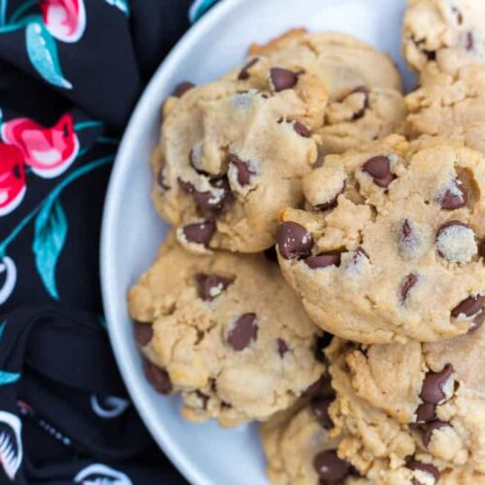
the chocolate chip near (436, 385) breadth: 0.008 metres
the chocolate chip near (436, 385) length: 0.012 metres
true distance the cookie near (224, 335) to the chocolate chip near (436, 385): 0.063 metres
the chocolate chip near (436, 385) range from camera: 0.321 metres
